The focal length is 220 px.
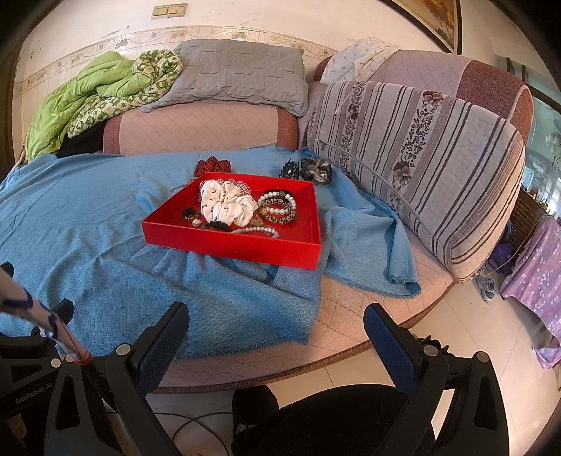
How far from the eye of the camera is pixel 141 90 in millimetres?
539

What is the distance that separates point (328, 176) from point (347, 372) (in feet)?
1.899

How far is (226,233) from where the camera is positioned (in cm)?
24.3

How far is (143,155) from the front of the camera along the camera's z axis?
0.585 metres

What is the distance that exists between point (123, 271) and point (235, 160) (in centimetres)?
49.4

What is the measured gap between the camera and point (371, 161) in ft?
1.674

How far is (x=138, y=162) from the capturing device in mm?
527

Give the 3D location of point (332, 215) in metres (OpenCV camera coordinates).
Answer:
(0.090, -0.042, 0.334)

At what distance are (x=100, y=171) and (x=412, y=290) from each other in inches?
32.46

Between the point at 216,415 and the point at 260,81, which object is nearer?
the point at 216,415

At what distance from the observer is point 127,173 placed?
1.517 feet

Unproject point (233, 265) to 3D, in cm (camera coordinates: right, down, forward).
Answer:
(-5.3, 2.8, 26.1)

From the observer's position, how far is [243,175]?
434 millimetres

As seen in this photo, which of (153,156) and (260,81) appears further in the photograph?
(260,81)

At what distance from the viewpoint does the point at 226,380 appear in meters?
0.231

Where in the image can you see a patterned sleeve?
(32,309)

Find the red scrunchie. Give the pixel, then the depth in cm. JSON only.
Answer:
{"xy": [213, 166], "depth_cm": 48.2}

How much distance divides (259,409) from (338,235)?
15.80 inches

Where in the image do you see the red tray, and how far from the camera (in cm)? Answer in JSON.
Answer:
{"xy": [224, 246], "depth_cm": 25.4}
